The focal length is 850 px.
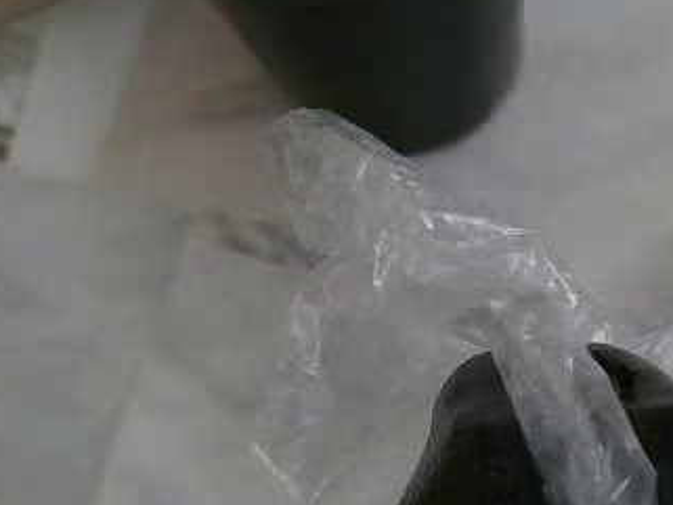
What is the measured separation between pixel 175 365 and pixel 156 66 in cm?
32.2

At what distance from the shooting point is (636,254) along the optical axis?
0.70 m

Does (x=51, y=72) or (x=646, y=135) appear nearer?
(x=646, y=135)

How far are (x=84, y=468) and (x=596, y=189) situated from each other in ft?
1.71

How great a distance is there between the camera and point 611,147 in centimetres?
74.5

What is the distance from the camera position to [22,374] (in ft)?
2.69

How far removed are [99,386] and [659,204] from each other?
1.743 ft

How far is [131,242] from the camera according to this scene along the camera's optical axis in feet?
2.77

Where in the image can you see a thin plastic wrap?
(447, 327)

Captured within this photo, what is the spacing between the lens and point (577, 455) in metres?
0.06

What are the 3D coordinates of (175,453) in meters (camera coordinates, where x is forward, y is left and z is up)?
(0.748, 0.141, -0.178)

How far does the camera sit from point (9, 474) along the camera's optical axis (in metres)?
0.79

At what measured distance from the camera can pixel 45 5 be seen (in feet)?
3.14

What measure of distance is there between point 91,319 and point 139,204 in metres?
0.12

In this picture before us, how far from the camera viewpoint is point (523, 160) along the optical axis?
763 millimetres

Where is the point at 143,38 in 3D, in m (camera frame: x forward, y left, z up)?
(0.918, 0.198, 0.221)
